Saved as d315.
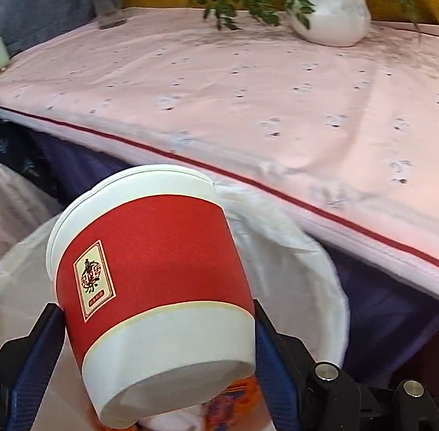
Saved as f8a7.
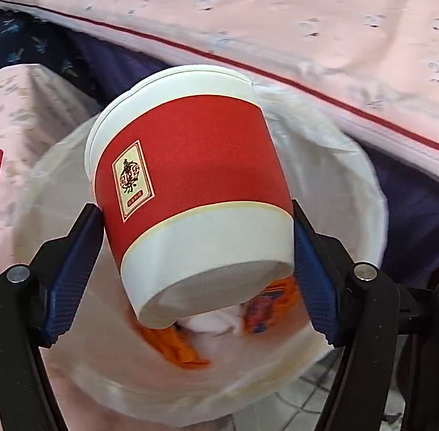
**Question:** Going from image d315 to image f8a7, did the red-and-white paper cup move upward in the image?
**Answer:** Yes.

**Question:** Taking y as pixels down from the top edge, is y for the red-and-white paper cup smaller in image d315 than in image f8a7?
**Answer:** No.

